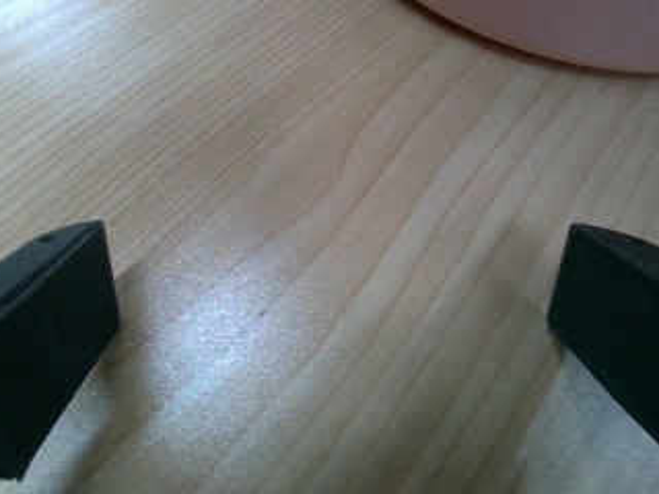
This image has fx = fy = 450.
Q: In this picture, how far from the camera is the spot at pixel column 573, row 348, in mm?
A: 92 mm.
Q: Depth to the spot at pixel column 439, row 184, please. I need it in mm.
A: 116 mm.
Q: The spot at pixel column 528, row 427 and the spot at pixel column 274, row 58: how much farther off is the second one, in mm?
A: 34 mm.
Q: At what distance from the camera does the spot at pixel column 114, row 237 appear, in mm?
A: 104 mm.
